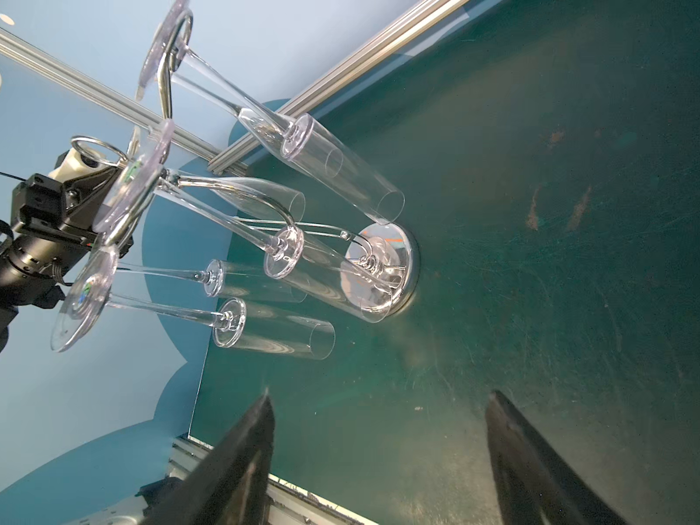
The spot at pixel column 44, row 134 sits 27.0in from the camera.
The spot at pixel column 282, row 264 sits 9.6in from the camera.
The spot at pixel column 567, row 276 sits 11.9in from the camera.
